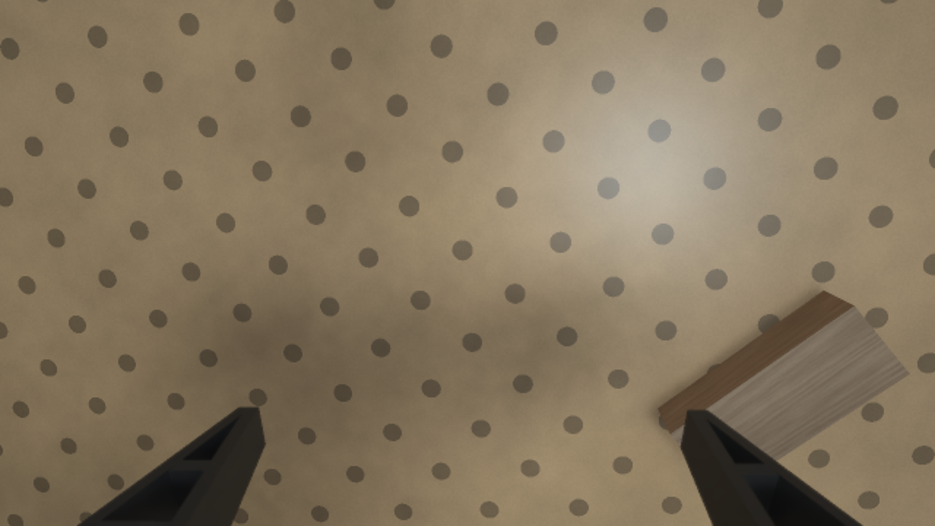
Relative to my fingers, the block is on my right.
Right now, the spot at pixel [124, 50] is 222 mm from the gripper tips.
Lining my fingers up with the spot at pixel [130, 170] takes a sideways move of 150 mm to the left.
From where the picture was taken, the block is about 217 mm away.
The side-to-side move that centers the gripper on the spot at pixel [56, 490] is 210 mm to the left.
